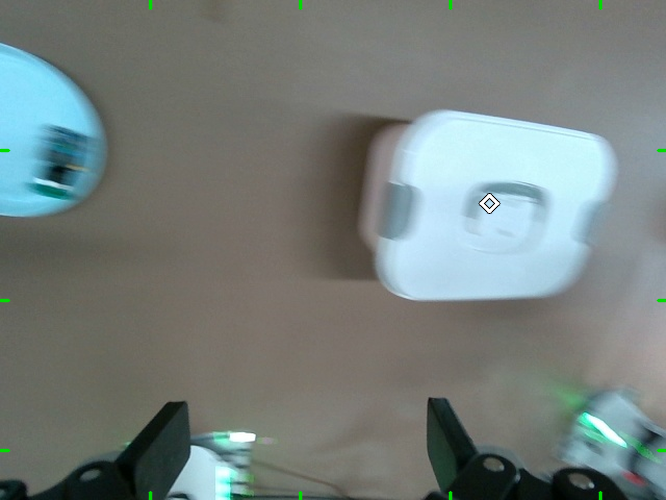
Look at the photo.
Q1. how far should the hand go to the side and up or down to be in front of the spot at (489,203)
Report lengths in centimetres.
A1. right by 20.5 cm, up by 9.6 cm

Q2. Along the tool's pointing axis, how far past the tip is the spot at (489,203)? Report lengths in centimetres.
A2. 35.7 cm

